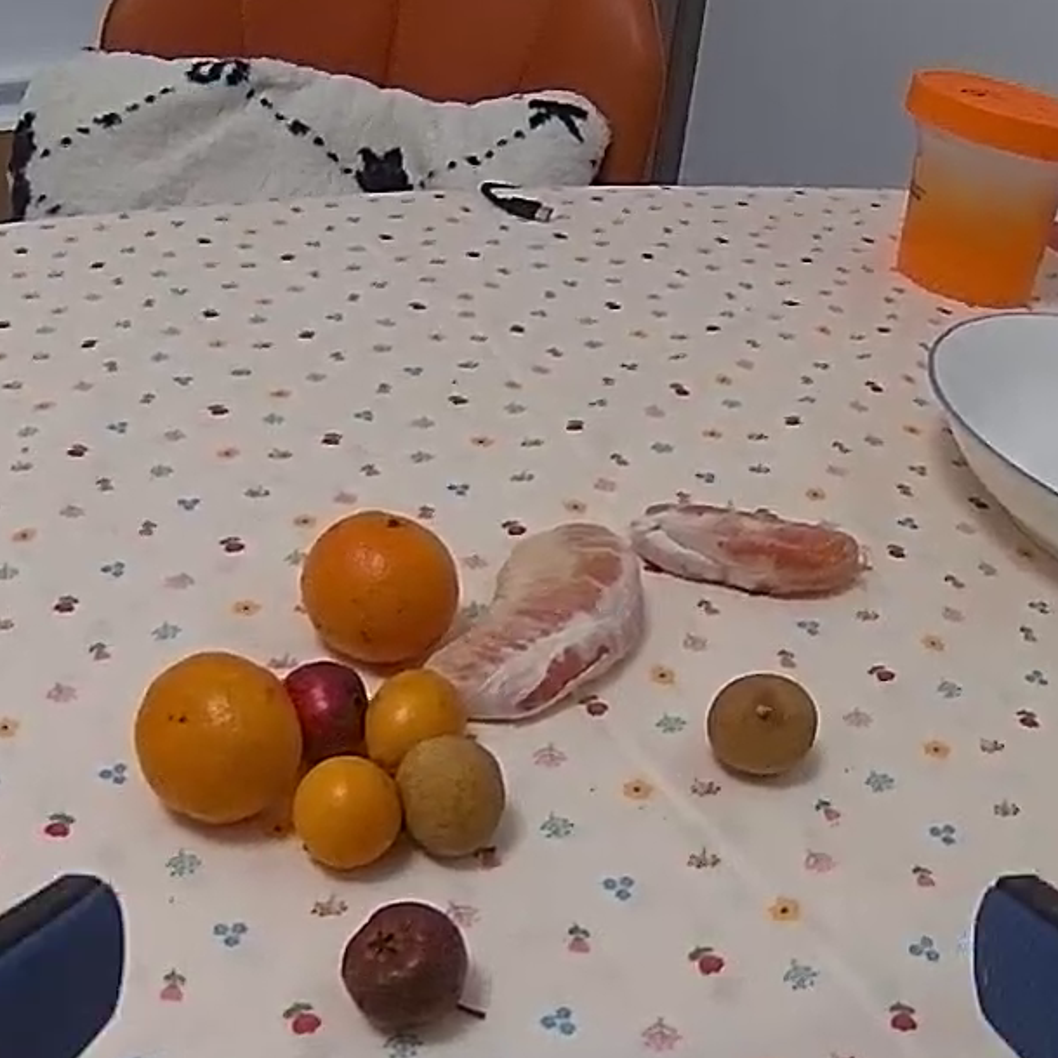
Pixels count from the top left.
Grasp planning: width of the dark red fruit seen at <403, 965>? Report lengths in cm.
2.5 cm
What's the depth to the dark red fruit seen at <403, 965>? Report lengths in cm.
Around 24.5 cm.
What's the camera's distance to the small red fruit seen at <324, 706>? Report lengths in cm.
I'd say 30.3 cm.
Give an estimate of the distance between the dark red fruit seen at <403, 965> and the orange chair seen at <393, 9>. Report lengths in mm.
Roughly 987 mm in a straight line.
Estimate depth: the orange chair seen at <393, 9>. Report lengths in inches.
The depth is 41.0 in.
